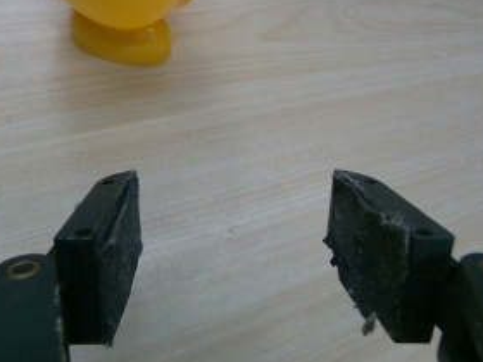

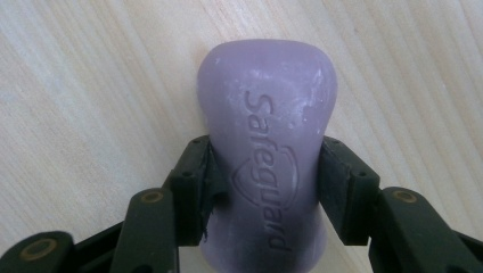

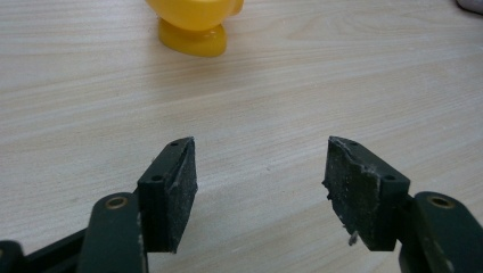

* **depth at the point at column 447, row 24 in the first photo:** 298 millimeters
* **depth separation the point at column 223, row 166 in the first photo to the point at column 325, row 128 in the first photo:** 30 millimeters
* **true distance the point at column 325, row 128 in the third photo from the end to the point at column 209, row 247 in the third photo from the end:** 96 millimeters
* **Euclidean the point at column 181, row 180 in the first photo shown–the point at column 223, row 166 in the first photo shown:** 21 millimeters
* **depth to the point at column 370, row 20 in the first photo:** 272 millimeters
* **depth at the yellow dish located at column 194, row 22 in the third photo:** 157 millimeters
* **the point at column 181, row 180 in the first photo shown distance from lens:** 167 millimeters
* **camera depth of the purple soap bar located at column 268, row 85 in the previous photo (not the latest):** 73 millimeters
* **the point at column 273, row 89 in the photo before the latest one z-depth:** 73 millimeters
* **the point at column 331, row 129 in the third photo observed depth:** 180 millimeters
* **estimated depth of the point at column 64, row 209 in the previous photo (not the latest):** 117 millimeters
